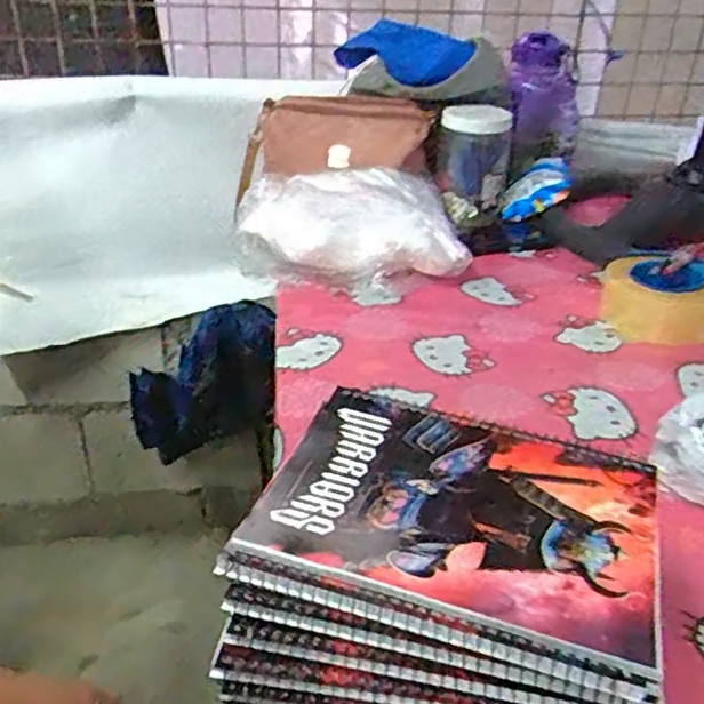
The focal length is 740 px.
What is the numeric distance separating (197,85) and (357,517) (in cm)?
94.4

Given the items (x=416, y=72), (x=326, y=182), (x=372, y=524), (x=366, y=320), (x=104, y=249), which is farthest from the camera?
(x=104, y=249)

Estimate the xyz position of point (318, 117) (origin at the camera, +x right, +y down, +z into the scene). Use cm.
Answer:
(-4.8, -33.6, 105.6)

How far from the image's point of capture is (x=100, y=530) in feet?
4.796

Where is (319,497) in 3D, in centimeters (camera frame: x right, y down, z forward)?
(-1.7, 7.8, 39.5)

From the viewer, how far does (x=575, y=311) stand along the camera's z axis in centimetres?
84.8

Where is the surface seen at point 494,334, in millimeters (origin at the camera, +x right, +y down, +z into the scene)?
(153, -19, 794)

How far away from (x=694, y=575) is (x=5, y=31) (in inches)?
46.49

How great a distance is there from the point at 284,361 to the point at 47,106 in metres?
0.709

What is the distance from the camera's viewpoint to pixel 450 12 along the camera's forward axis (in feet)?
3.928

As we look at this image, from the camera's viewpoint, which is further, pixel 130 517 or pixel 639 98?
pixel 130 517

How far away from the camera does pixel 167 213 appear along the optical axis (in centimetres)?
121.3

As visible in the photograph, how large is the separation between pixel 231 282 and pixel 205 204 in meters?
0.150

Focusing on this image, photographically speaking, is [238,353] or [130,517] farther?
[130,517]

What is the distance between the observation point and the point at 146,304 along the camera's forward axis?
1.275 metres

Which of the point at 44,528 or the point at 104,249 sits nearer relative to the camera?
the point at 104,249

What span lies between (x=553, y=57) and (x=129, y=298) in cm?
78.2

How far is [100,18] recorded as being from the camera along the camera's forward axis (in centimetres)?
113.9

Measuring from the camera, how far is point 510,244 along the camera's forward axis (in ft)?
3.439

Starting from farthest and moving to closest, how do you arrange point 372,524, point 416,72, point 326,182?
point 416,72
point 326,182
point 372,524

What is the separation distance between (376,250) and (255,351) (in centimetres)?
48.5

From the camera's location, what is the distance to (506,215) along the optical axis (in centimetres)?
108.8

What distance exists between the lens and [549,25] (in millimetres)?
1241
